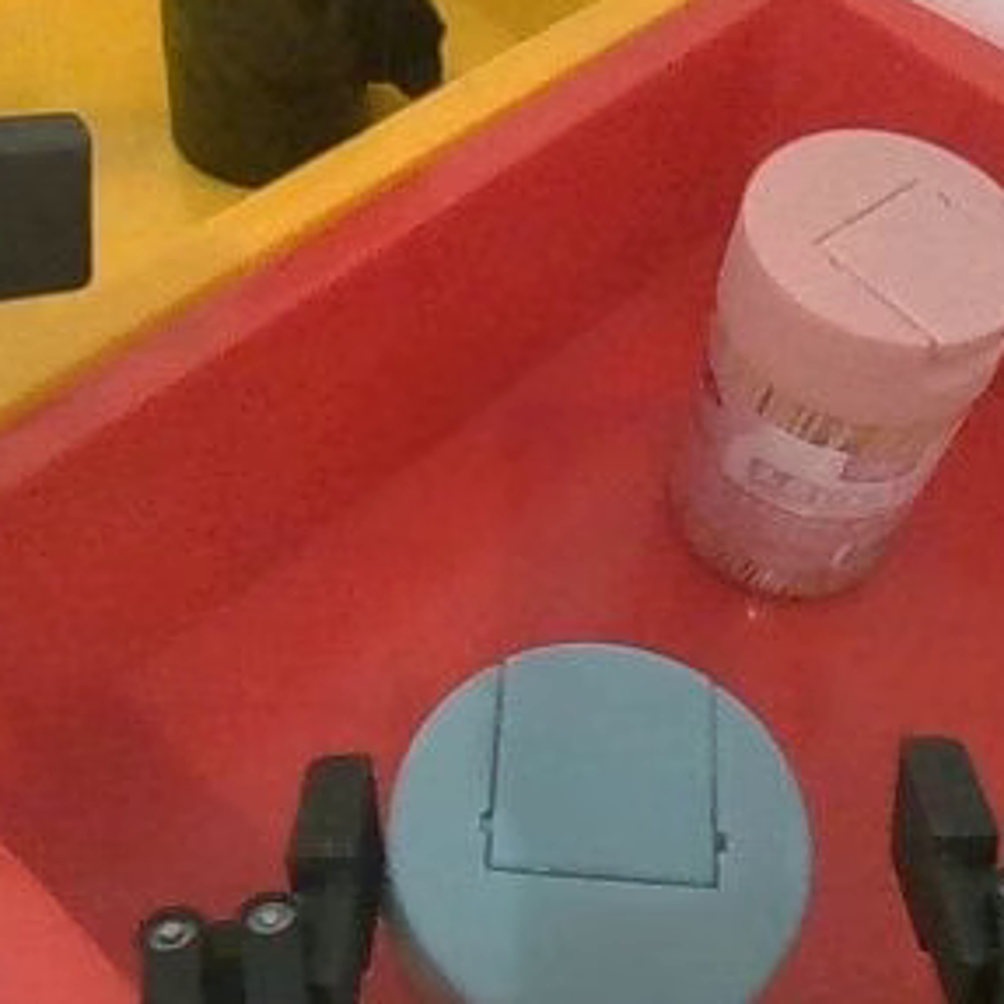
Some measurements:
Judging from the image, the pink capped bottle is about 89 millimeters long.
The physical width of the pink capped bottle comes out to 46 millimeters.
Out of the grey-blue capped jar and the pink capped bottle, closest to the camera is the grey-blue capped jar.
